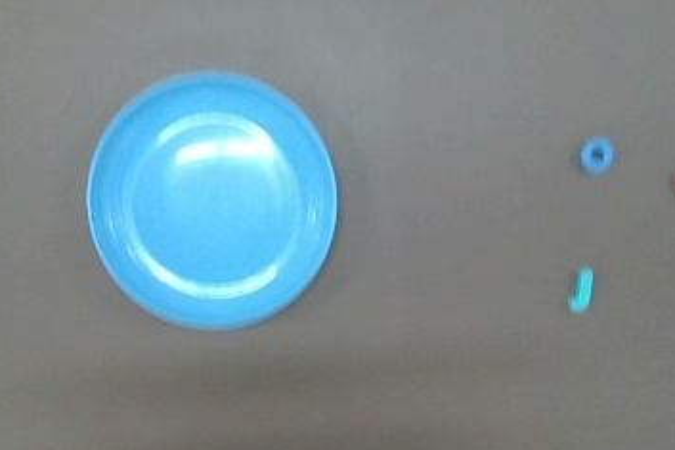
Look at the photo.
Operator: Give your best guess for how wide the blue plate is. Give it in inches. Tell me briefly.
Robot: Looks like 7.8in.
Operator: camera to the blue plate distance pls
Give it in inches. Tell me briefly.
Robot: 23.6in from the camera.
